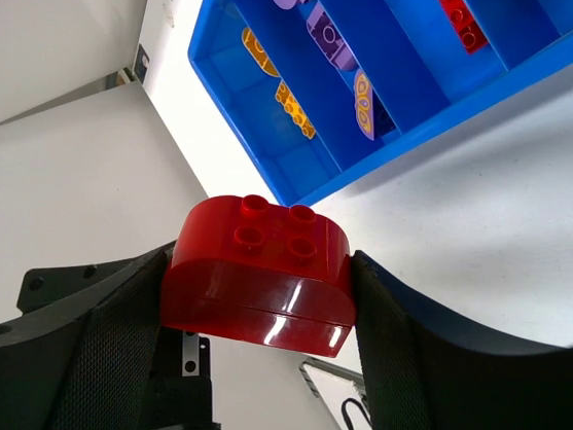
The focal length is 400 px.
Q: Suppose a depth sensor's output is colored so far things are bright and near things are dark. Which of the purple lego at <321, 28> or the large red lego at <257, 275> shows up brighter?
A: the purple lego
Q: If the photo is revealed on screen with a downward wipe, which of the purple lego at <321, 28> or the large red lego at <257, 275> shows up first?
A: the purple lego
